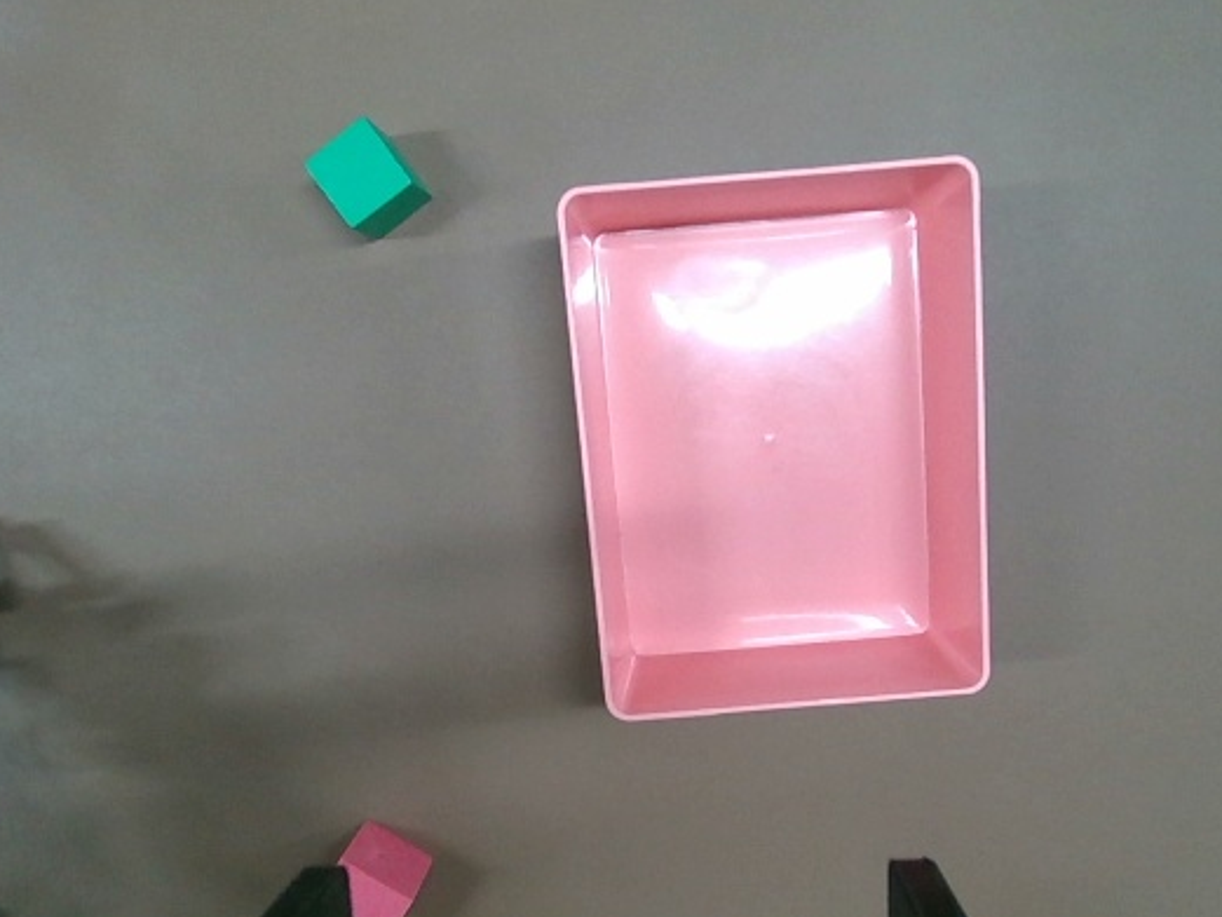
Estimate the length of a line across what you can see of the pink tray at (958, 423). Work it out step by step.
True size ≈ 32.2 cm
Edge pixels: (766, 175), (810, 708)
Size in the image = √((810 − 766)² + (708 − 175)²) = 535 px
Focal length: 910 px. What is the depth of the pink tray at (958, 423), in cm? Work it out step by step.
Distance = focal length × true size / size in the image = 910 × 32.2 / 535 = 54.8 cm
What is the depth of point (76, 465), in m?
0.64
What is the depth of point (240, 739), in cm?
67.7
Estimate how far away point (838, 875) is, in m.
0.70
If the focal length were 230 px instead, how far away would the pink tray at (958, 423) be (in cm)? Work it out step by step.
Distance = focal length × true size / size in the image = 230 × 32.2 / 535 = 13.8 cm
